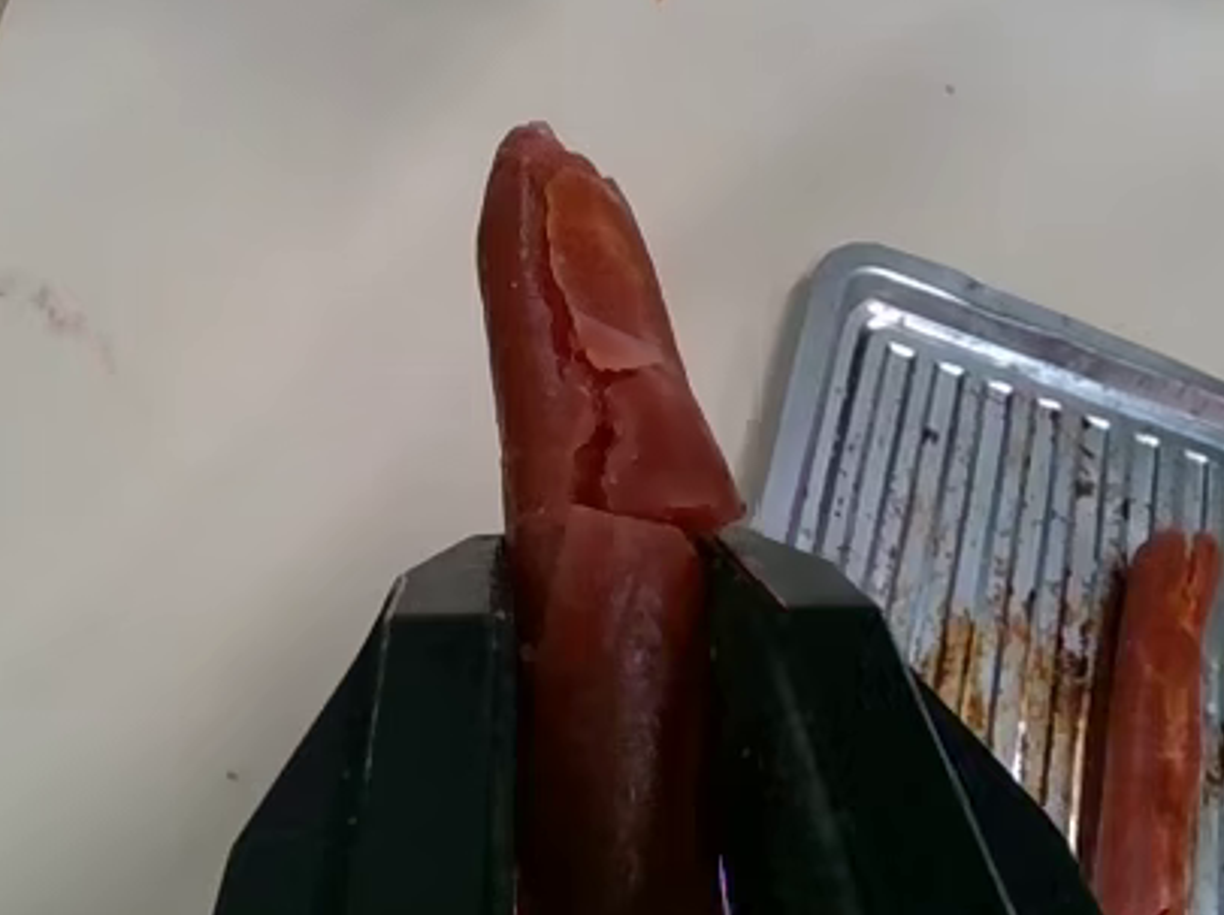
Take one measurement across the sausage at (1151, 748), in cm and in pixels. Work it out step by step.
Real size ~ 1.9 cm
Endpoints: (1104, 745), (1200, 753)
Size in pixels = sqrt((1200 - 1104)**2 + (753 - 745)**2) = 96 px
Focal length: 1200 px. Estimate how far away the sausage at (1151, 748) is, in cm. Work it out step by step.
Depth = focal length * real size / size in pixels = 1200 * 1.9 / 96 = 23.8 cm
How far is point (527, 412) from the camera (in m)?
0.10
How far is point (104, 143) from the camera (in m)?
0.29
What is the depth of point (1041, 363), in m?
0.29
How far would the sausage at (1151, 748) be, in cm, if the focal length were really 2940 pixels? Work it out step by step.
Depth = focal length * real size / size in pixels = 2940 * 1.9 / 96 = 58.2 cm
